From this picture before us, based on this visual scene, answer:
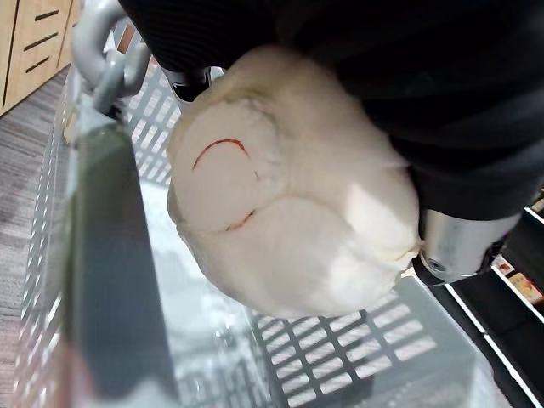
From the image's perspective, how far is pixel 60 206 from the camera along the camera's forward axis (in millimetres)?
115

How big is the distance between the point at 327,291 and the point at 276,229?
24 mm

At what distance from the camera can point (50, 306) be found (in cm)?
9.0

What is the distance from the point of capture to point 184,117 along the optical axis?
0.280ft

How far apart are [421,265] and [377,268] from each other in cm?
2.7

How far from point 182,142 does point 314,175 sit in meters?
0.045

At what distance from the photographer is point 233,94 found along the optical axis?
0.074 m

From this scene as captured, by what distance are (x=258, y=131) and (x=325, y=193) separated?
0.025 metres

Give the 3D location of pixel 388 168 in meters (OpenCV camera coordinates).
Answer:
(0.029, -0.011, 0.069)

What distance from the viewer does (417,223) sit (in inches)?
3.18

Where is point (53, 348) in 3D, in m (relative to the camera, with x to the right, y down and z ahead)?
(-0.067, 0.041, 0.076)

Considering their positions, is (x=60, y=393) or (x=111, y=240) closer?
(x=60, y=393)

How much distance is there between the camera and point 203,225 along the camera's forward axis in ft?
0.274

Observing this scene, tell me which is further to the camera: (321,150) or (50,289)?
(50,289)

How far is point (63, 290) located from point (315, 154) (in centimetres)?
9.1

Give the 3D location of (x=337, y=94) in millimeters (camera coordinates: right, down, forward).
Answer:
(15, -30, 65)

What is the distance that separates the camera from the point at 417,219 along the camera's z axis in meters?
0.080

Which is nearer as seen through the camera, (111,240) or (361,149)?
(361,149)

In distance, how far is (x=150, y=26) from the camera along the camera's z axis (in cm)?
7.5

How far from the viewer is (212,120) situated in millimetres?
76

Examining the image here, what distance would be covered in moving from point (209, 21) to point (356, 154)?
0.175ft
